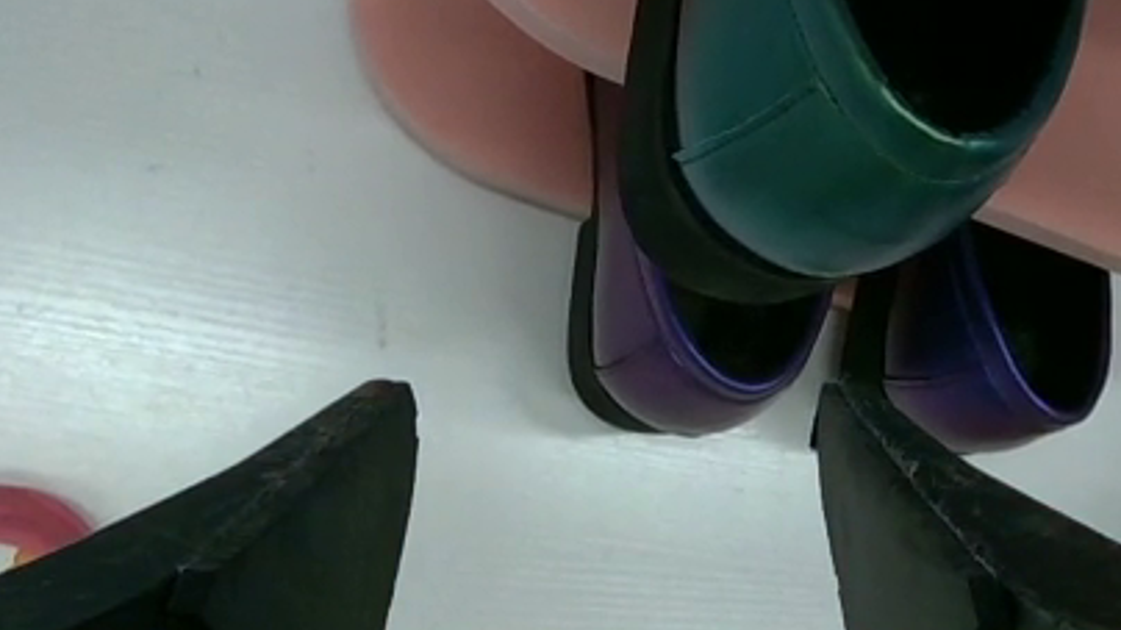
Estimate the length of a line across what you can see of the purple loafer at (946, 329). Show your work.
True size ≈ 11.0 cm
Endpoints: (857, 297), (1102, 386)
Size in pixels = √((1102 − 857)² + (386 − 297)²) = 261 px
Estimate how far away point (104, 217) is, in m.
0.422
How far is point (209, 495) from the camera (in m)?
0.100
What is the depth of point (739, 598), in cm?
49.0
